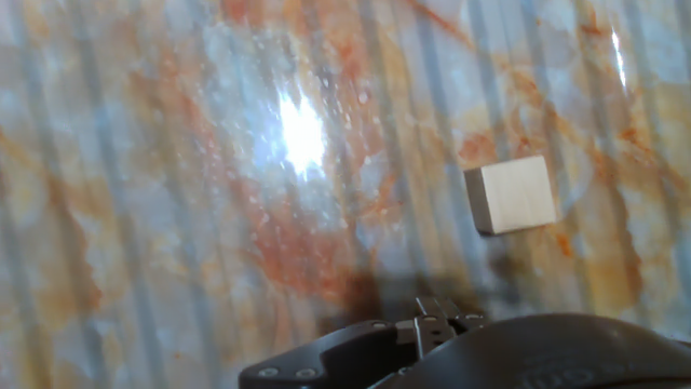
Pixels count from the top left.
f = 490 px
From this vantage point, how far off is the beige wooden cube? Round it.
around 36 centimeters
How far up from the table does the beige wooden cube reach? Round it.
around 5 centimeters
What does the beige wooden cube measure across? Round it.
around 6 centimeters
